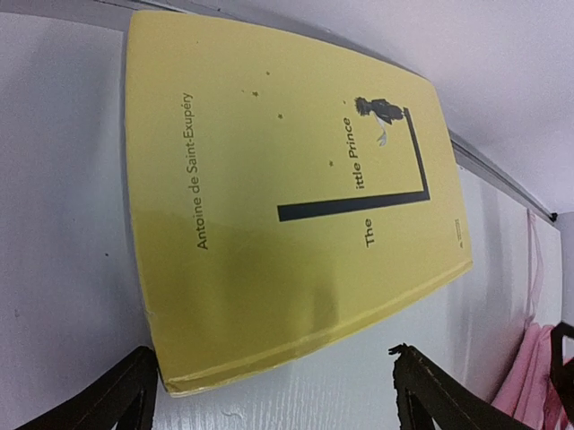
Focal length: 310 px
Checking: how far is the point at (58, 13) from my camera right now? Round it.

0.09m, roughly.

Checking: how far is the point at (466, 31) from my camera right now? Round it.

0.15m, roughly.

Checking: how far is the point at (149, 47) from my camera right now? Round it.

0.10m, roughly.

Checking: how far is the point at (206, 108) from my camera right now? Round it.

0.11m, roughly.

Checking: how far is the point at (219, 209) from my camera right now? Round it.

0.10m, roughly.

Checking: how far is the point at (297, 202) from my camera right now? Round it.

0.12m, roughly.

